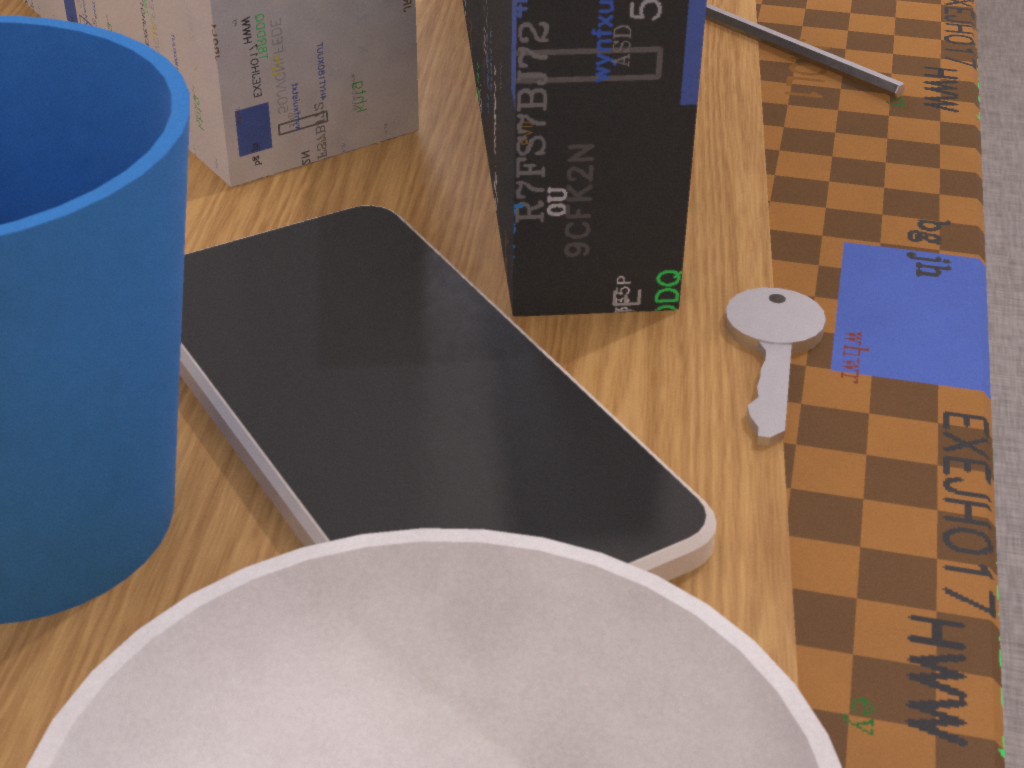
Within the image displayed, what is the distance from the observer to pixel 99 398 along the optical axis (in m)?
0.253

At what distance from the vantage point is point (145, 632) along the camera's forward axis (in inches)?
8.90

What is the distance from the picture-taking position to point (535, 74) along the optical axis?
0.321 metres

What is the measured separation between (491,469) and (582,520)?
0.022m

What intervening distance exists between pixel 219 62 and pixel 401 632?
0.619 ft

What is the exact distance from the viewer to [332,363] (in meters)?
0.327

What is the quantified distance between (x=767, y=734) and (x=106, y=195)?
12.4 cm

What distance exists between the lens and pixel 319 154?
41.4 centimetres

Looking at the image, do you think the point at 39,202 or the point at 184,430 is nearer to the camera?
the point at 39,202

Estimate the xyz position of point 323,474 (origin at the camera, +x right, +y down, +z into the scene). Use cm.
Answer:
(-3.6, 1.7, 29.8)

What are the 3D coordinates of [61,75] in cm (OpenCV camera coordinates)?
(-8.2, -5.6, 28.3)

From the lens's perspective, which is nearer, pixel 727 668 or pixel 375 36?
pixel 727 668

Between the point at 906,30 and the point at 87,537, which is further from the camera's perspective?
the point at 906,30

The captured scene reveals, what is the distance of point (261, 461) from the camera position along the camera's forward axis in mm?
302

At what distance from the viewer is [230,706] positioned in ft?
0.774

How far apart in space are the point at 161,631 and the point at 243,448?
0.279 ft

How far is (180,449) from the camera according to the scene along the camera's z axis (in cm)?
31.7
